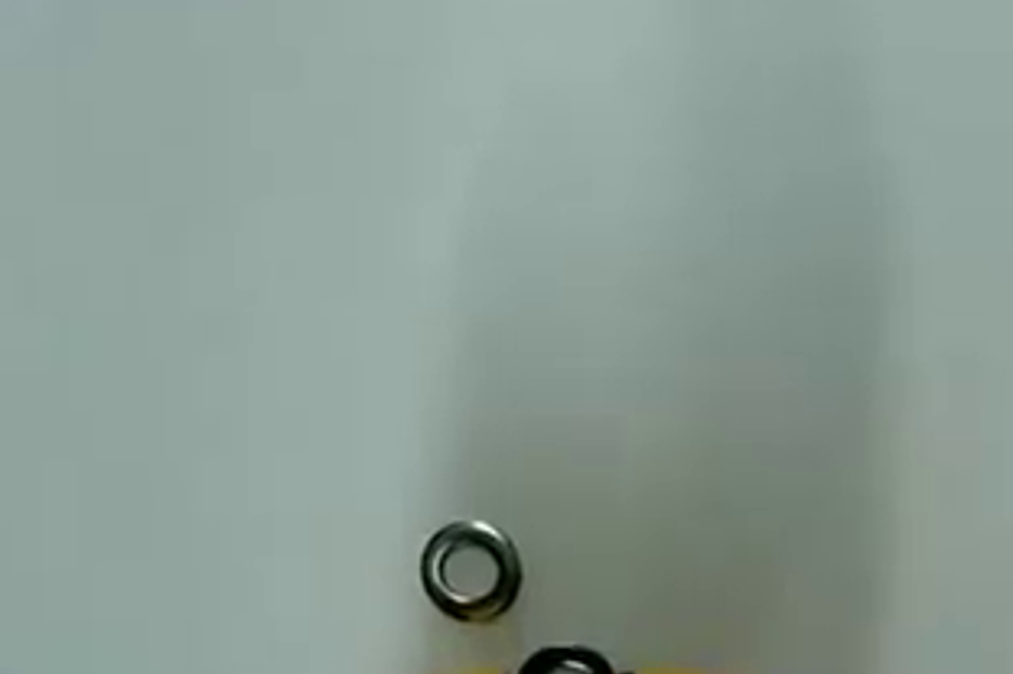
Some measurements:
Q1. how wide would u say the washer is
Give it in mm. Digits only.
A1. 20

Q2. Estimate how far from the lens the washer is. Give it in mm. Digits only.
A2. 131

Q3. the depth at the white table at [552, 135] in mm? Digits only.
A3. 147

